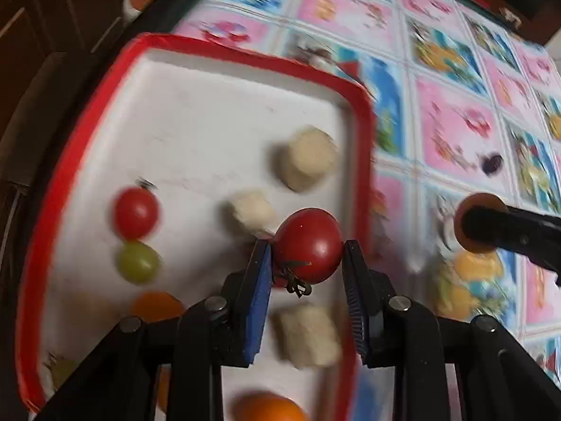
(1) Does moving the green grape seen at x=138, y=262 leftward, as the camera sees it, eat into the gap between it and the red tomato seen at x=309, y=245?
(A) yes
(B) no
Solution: B
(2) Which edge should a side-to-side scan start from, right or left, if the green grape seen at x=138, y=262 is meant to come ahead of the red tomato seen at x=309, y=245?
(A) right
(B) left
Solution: B
